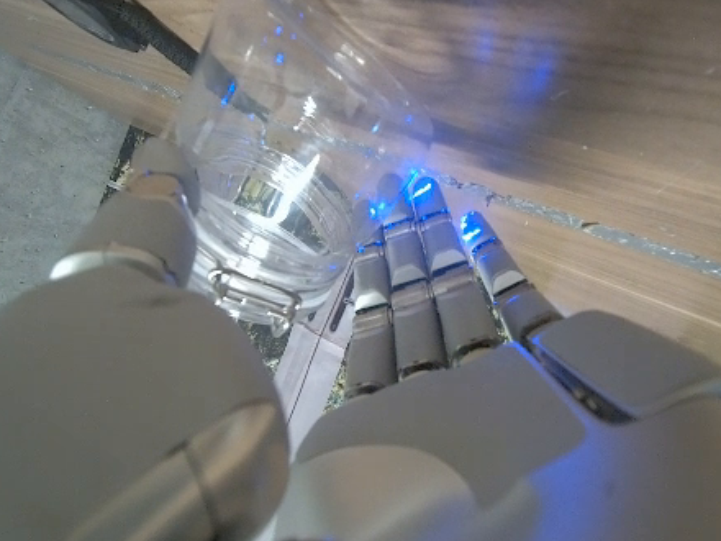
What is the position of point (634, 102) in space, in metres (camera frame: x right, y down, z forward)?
(0.087, -0.049, 0.106)

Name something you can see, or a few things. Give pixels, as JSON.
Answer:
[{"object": "blurred clear jar", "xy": [276, 159]}]

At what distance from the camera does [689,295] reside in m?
0.213

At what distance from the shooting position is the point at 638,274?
0.222 meters

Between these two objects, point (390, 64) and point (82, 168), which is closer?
point (390, 64)

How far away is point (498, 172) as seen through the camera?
0.639 ft

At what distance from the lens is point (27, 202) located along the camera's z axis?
82.3 cm

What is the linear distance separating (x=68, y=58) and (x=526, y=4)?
0.613 metres

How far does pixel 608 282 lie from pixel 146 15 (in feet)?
1.163

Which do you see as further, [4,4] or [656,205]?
[4,4]

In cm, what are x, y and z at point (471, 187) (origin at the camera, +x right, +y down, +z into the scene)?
(7.3, -4.9, 23.3)

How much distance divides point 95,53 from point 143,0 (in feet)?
0.799

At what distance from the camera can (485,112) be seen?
0.153m

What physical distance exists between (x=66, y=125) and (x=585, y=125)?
98.9 centimetres

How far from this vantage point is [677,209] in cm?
14.0

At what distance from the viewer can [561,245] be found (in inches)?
9.68

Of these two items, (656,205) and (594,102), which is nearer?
(594,102)

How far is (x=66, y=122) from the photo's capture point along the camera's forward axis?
826 mm
